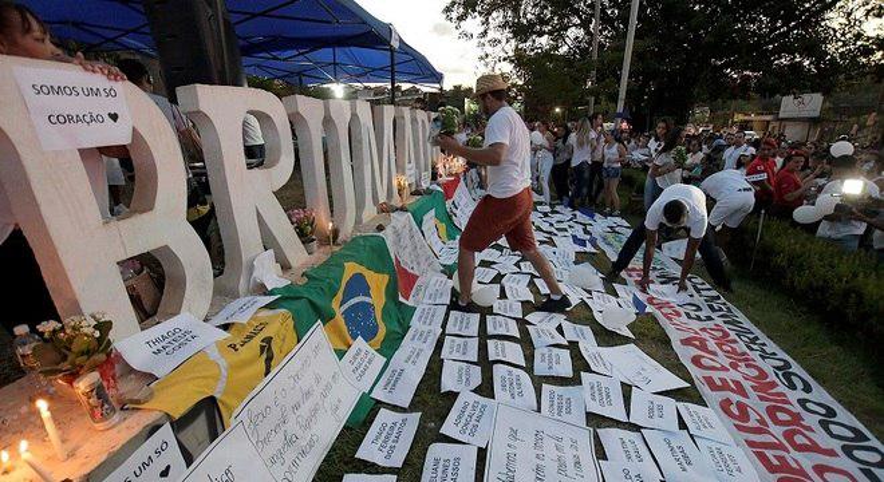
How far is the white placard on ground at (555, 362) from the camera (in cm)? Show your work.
Opposite edges: (533, 362), (572, 362)
Actual size ≈ 27.1 cm
Size in the image = 572 - 533 = 39 px
Focal length ≈ 390 px
Distance = focal length × actual size / size in the image = 390 × 27.1 / 39 = 271.0 cm
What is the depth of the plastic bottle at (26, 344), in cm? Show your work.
Opposite edges: (25, 324), (29, 371)
Actual size ≈ 15.3 cm
Size in the image = √((29 - 25)² + (371 - 324)²) = 47 px
Distance = focal length × actual size / size in the image = 390 × 15.3 / 47 = 127.0 cm
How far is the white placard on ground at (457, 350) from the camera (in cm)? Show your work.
Opposite edges: (442, 348), (478, 350)
Actual size ≈ 26.8 cm
Size in the image = √((478 - 442)² + (350 - 348)²) = 36 px
Distance = focal length × actual size / size in the image = 390 × 26.8 / 36 = 290.3 cm
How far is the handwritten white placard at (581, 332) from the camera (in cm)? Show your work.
Opposite edges: (561, 329), (595, 337)
Actual size ≈ 27.6 cm
Size in the image = √((595 - 561)² + (337 - 329)²) = 35 px
Distance = focal length × actual size / size in the image = 390 × 27.6 / 35 = 307.5 cm
